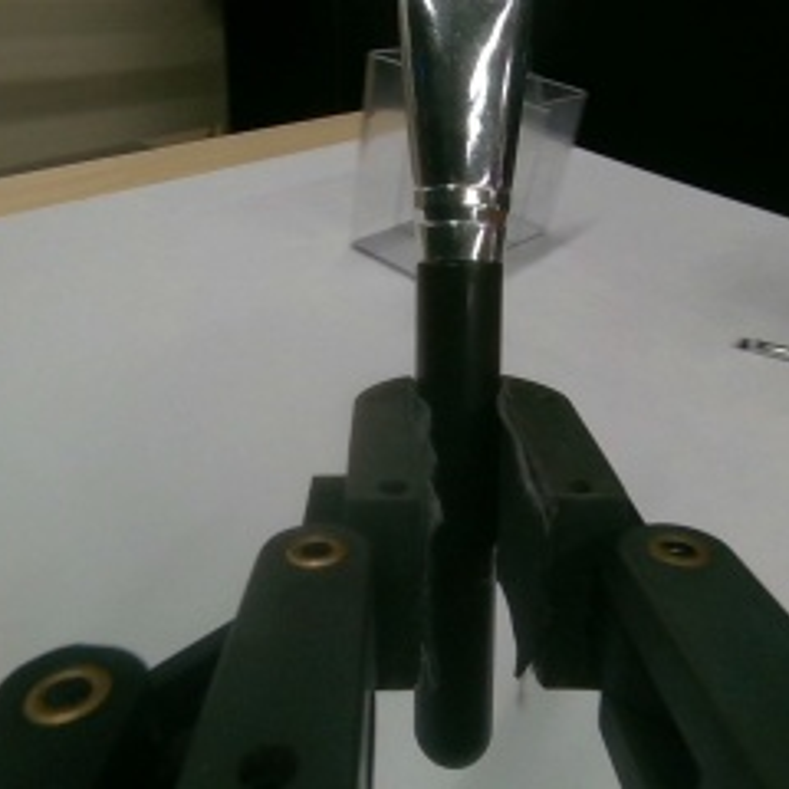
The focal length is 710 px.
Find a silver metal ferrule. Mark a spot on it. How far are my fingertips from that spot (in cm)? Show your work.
Where the fingertips would meet: pixel (454, 436), depth ≈ 11.2 cm
Silver metal ferrule: pixel (461, 34), depth ≈ 7.5 cm
Ahead = object depth - fingertip depth = 7.5 - 11.2 = -3.7 cm
Right of the fingertips ≈ -0.3 cm
Down from the fingertips ≈ -4.5 cm
Straight-line distance = √(ahead² + right² + down²) = √((-3.7)² + (-0.3)² + (-4.5)²) = 5.8 cm
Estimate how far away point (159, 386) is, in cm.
26.5
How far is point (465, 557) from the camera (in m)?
0.086
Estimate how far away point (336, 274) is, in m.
0.357
